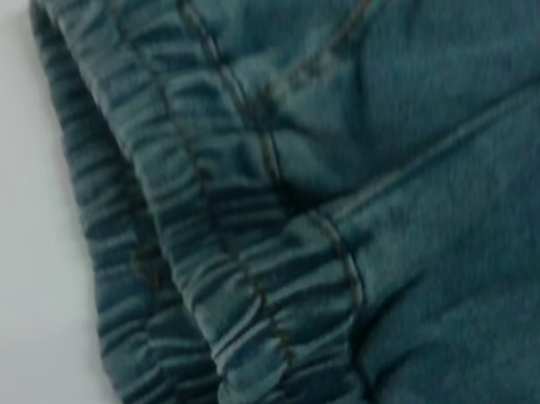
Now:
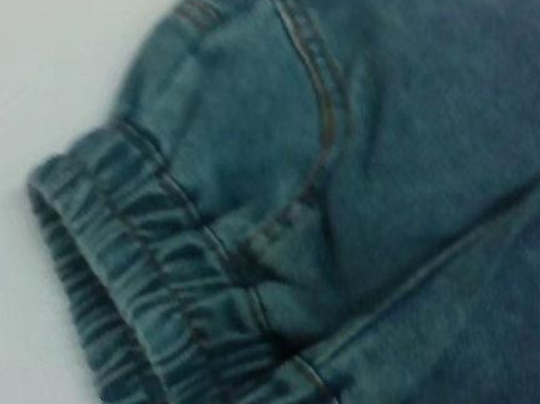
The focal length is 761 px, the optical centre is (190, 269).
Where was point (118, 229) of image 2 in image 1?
[126, 56]
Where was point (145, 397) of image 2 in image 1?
[135, 238]
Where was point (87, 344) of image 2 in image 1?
[77, 179]
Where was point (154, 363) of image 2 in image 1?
[150, 199]
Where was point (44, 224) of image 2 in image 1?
[44, 47]
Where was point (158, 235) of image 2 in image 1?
[170, 68]
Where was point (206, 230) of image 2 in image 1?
[224, 69]
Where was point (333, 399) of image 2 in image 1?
[348, 256]
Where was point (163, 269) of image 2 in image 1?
[172, 104]
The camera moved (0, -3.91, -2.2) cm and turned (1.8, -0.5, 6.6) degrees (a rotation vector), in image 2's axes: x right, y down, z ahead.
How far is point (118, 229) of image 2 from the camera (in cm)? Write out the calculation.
Match in image 1: (126, 56)
Lens distortion: small
Corrected for the turn = (126, 56) rotated by (-1.8, 0.5, -6.6) degrees = (111, 90)
Shift in y = 90 - 229 = -139 px
Pixels from centre = 90 - 269 = -179 px
Depth = (focal length * move down - pixels from centre * move ahead) / shift = (761 * (-3.91) - (-179) * (-2.2)) / (-139) = (-2975.51 - 393.8) / (-139) = -3369.31 / (-139) = 24.2 cm
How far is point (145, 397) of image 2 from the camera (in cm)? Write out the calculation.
Match in image 1: (135, 238)
Lens distortion: small
Corrected for the turn = (135, 238) rotated by (-1.8, 0.5, -6.6) degrees = (140, 268)
Shift in y = 268 - 397 = -129 px
Pixels from centre = 268 - 269 = -1 px
Depth = (focal length * move down - pixels from centre * move ahead) / shift = (761 * (-3.91) - (-1) * (-2.2)) / (-129) = (-2975.51 - 2.2) / (-129) = -2977.71 / (-129) = 23.1 cm
